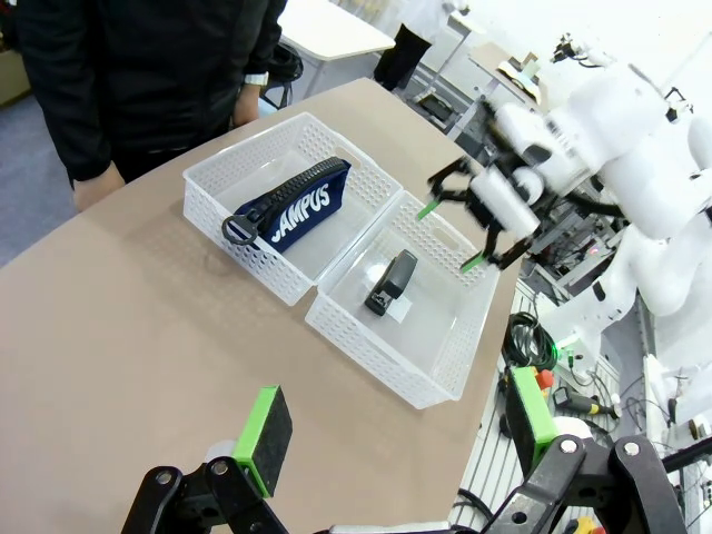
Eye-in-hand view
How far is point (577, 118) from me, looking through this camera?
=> 14.4 inches from the camera.
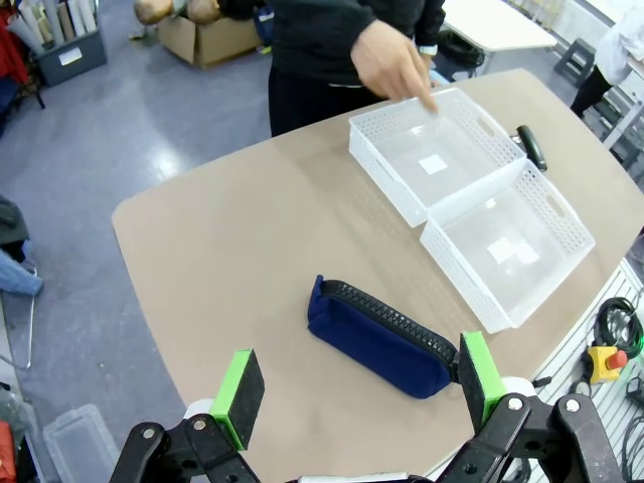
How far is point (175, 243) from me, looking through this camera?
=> 21.1 inches from the camera.
